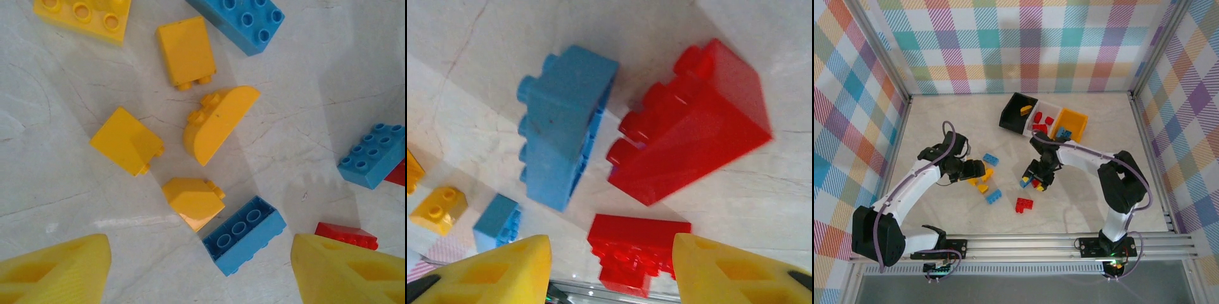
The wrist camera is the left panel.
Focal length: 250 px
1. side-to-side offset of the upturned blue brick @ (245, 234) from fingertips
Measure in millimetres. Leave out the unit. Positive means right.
37
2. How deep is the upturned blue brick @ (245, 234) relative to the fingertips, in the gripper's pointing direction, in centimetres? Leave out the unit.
8.3
